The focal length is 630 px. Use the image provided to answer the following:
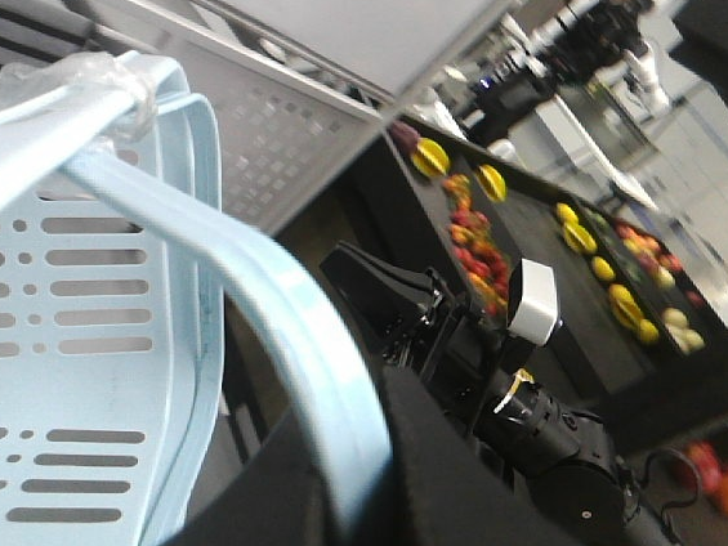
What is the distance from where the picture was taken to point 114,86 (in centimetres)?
16.2

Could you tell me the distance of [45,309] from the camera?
308mm

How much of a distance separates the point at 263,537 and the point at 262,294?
0.039 metres

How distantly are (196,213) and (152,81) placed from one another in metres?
0.088

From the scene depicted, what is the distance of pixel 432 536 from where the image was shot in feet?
0.212

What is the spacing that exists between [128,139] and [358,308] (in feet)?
0.893

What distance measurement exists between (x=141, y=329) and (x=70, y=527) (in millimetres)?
94

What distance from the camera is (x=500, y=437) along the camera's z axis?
0.416 meters

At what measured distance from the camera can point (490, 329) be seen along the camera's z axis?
0.419 m

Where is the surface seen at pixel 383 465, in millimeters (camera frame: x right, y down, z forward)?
(3, 25, 83)

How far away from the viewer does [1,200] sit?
0.110 meters

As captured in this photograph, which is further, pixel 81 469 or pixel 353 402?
pixel 81 469

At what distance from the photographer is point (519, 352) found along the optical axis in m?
0.405

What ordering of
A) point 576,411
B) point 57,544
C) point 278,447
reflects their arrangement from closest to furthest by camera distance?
point 278,447 < point 57,544 < point 576,411

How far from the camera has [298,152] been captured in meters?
0.999

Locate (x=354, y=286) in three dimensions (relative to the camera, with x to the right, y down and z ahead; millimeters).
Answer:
(-6, 9, 423)

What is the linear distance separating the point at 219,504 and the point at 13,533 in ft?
0.883

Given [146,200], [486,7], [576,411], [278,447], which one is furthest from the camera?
[486,7]

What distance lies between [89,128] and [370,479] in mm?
105

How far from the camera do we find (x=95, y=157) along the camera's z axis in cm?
13.7

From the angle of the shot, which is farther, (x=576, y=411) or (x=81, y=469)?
(x=576, y=411)

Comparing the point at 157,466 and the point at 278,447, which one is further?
the point at 157,466

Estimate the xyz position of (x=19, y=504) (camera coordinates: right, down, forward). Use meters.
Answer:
(-0.154, 0.104, 0.289)
